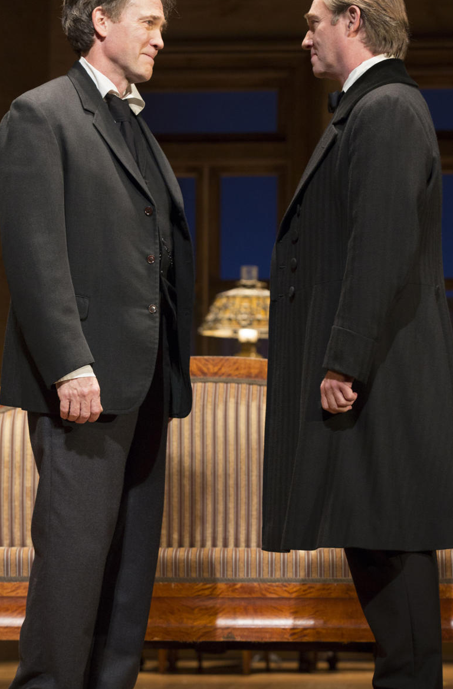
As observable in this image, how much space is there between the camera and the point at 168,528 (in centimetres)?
617

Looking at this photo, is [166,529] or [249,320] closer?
[166,529]

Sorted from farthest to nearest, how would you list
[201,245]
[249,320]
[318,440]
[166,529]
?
[201,245] > [249,320] > [166,529] > [318,440]

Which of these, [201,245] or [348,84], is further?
[201,245]

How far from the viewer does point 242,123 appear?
43.2 feet

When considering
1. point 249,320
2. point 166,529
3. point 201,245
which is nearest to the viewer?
point 166,529

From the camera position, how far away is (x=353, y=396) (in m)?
4.42

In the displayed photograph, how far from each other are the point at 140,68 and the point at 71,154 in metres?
0.39

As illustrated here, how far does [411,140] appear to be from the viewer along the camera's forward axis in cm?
448

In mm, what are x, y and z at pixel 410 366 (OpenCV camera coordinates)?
(362, 44, 4514)

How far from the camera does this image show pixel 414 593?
176 inches

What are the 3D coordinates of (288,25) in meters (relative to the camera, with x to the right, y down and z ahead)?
(0.33, -1.73, 12.41)

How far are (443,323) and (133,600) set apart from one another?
3.11 ft

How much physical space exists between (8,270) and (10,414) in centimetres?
178

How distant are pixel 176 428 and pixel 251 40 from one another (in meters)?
6.43

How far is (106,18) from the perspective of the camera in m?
5.07

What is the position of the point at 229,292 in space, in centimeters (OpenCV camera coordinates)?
(2, -25, 1099)

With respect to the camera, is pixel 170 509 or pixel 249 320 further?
pixel 249 320

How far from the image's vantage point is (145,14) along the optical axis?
200 inches

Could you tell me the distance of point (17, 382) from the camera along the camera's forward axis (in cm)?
478

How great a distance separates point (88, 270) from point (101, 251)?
0.06 metres

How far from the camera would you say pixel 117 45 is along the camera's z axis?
5.06m

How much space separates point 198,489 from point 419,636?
185 cm
